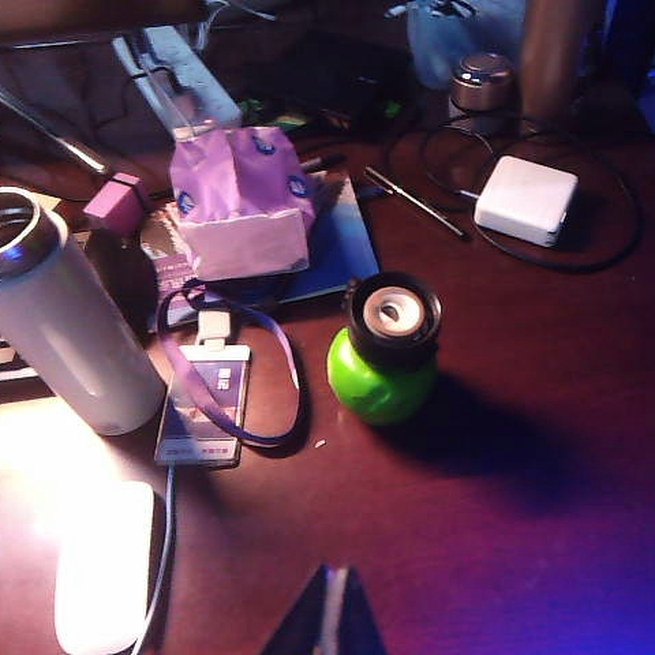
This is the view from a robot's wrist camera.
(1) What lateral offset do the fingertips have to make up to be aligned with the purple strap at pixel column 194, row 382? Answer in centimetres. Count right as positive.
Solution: -15.5
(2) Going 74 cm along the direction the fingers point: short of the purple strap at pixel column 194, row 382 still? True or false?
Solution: false
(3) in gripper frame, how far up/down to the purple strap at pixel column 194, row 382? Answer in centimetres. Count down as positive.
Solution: 19.9
